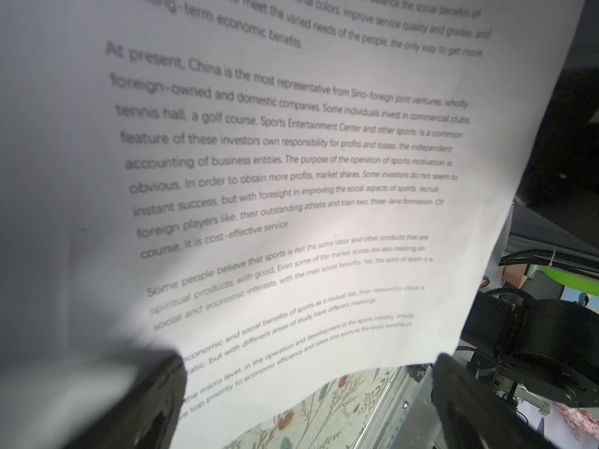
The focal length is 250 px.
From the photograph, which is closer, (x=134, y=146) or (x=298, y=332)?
(x=134, y=146)

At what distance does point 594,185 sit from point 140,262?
19.8 centimetres

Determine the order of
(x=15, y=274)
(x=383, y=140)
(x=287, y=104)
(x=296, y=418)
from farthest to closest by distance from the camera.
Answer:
1. (x=296, y=418)
2. (x=383, y=140)
3. (x=287, y=104)
4. (x=15, y=274)

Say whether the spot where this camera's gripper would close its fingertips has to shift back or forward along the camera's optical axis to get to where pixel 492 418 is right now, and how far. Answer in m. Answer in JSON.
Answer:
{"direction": "back", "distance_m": 0.031}

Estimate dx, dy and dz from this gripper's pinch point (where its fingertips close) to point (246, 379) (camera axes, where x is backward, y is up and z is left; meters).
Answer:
(-0.027, -0.019, 0.028)

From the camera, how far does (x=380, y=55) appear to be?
3.81 inches

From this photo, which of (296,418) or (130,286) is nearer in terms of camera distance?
(130,286)

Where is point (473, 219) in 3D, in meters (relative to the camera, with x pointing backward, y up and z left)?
(-0.140, 0.003, -0.099)

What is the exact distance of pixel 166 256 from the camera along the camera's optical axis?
0.08 meters

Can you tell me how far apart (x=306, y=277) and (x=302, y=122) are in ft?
0.22

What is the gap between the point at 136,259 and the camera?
78 millimetres

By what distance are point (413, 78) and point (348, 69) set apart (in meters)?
0.03

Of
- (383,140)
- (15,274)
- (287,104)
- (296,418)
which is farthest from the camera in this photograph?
(296,418)

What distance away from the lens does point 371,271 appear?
0.460 ft

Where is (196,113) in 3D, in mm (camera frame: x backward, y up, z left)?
(-76, 31, 30)

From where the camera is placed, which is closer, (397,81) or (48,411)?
(48,411)

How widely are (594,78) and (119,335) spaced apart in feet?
0.69

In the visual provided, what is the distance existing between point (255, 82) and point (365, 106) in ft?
0.15

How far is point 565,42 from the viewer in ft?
0.35

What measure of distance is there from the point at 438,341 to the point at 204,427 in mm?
163

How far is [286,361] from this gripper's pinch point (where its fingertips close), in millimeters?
45

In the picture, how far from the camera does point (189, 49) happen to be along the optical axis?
2.79 inches

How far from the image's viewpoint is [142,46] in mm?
65

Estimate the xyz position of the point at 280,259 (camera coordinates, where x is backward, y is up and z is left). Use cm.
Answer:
(-11.2, -1.4, 0.8)

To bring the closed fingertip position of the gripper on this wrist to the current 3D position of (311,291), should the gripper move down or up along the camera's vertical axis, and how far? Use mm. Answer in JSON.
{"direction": "up", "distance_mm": 19}

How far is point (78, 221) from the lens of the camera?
0.07m

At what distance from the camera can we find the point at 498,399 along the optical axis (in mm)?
69
